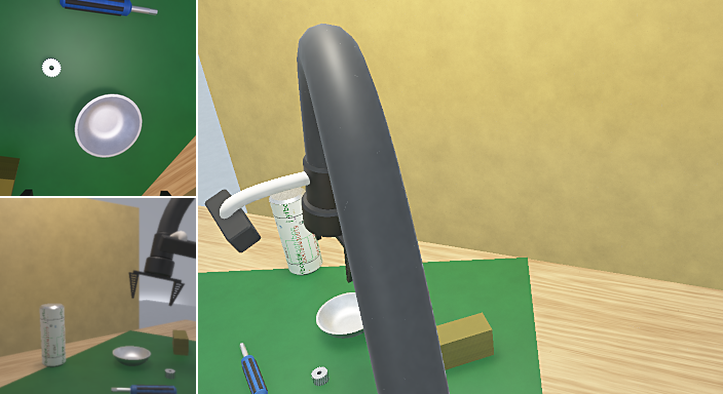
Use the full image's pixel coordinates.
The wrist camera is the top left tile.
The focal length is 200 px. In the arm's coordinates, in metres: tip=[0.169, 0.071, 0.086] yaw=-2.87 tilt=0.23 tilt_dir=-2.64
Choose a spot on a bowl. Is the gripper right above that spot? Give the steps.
Bowl: at (108, 125)
Where the gripper would land: (73, 111)
Offset right in the image ≈ 0.045 m
Offset up in the image ≈ -0.022 m
Image right, in the arm's axes = (cos(yaw), sin(yaw)) = (cos(-2.87), sin(-2.87)) = (-0.963, -0.268)
Image up, in the arm's axes = (-sin(yaw), cos(yaw)) = (0.268, -0.963)
Move = offset right · image right + offset up · image up = 0.045 · (-0.963, -0.268) + (-0.022) · (0.268, -0.963) = (-0.049, 0.009) m
New position = tip + move = (0.169, 0.071) + (-0.049, 0.009) = (0.120, 0.080) m
Distance to move = √((-0.049)² + 0.009²) = 0.050 m
Lined up (within 0.02 m)? 0.050 ≥ 0.02, so no
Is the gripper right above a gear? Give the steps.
Gear: at (50, 70)
Where the gripper would land: (73, 111)
Offset right in the image ≈ -0.025 m
Offset up in the image ≈ 0.054 m
Image right, in the arm's axes = (cos(yaw), sin(yaw)) = (cos(-2.87), sin(-2.87)) = (-0.963, -0.268)
Image up, in the arm's axes = (-sin(yaw), cos(yaw)) = (0.268, -0.963)
Move = offset right · image right + offset up · image up = -0.025 · (-0.963, -0.268) + 0.054 · (0.268, -0.963) = (0.039, -0.045) m
New position = tip + move = (0.169, 0.071) + (0.039, -0.045) = (0.208, 0.026) m
Distance to move = √(0.039² + (-0.045)²) = 0.060 m
Lined up (within 0.02 m)? 0.060 ≥ 0.02, so no
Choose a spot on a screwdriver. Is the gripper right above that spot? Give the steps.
Screwdriver: at (106, 7)
Where the gripper would land: (73, 111)
Offset right in the image ≈ 0.035 m
Offset up in the image ≈ 0.117 m
Image right, in the arm's axes = (cos(yaw), sin(yaw)) = (cos(-2.87), sin(-2.87)) = (-0.963, -0.268)
Image up, in the arm's axes = (-sin(yaw), cos(yaw)) = (0.268, -0.963)
Move = offset right · image right + offset up · image up = 0.035 · (-0.963, -0.268) + 0.117 · (0.268, -0.963) = (-0.002, -0.122) m
New position = tip + move = (0.169, 0.071) + (-0.002, -0.122) = (0.167, -0.051) m
Distance to move = √((-0.002)² + (-0.122)²) = 0.122 m
Lined up (within 0.02 m)? 0.122 ≥ 0.02, so no
